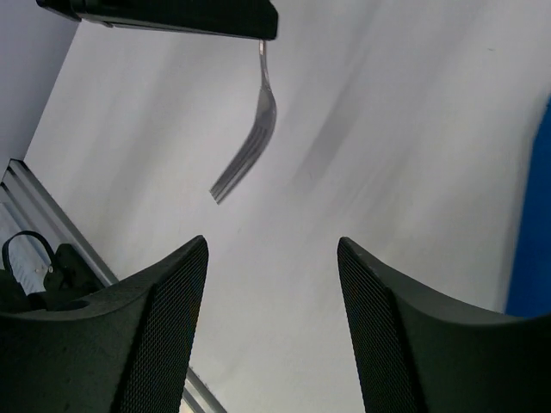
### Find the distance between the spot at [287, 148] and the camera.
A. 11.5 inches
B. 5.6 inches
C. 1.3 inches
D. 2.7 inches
A

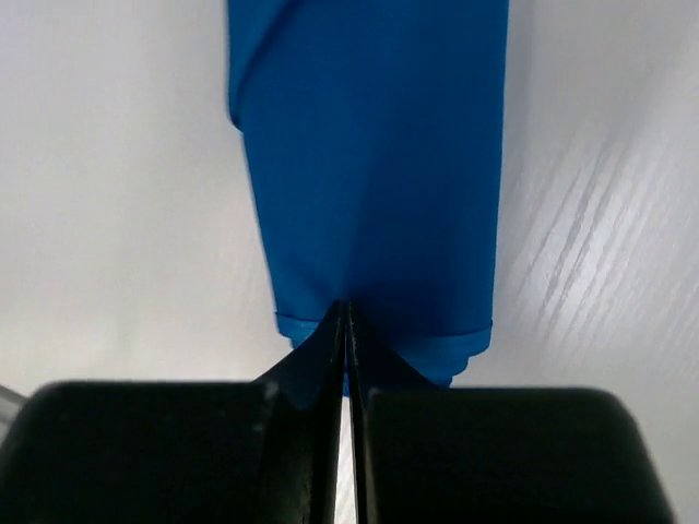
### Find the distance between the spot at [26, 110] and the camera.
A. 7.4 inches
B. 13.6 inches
A

